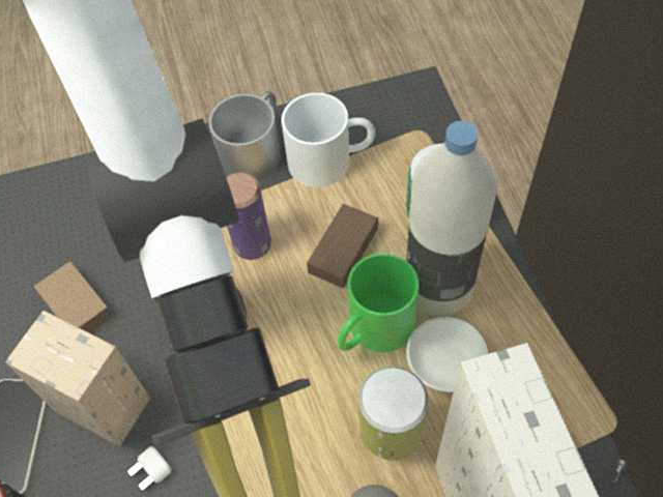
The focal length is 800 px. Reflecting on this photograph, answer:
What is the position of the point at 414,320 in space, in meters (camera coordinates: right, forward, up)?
(0.102, 0.989, -0.088)

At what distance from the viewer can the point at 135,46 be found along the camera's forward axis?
1.595ft

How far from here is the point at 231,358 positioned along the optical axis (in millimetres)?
544

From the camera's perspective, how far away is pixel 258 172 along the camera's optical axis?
1125 millimetres

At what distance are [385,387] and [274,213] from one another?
0.348 metres

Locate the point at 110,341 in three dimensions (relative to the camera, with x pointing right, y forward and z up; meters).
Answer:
(-0.285, 1.023, -0.120)

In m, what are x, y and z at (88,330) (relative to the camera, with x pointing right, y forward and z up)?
(-0.313, 1.022, -0.106)

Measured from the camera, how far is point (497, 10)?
97.48 inches

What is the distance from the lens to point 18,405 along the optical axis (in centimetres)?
97.4

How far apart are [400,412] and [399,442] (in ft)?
0.145

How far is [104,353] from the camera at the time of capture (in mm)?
841

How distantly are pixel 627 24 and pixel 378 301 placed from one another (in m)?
0.523

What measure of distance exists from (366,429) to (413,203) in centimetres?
25.0

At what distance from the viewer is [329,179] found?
44.02 inches

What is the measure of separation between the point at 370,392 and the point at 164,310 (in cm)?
36.7

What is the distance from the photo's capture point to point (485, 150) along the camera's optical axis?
2.208 metres

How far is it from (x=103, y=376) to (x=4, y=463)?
0.689 feet

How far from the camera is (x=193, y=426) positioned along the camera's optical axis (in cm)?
53.4
